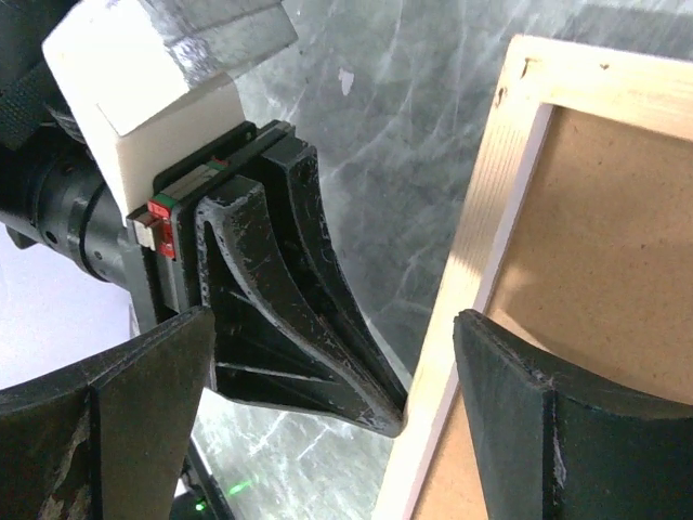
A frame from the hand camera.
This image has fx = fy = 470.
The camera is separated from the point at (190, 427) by 129 millimetres.
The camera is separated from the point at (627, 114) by 109 millimetres.
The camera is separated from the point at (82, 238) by 176 millimetres.
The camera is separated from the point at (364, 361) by 186 millimetres.
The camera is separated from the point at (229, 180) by 149 millimetres.
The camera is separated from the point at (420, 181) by 190 millimetres.
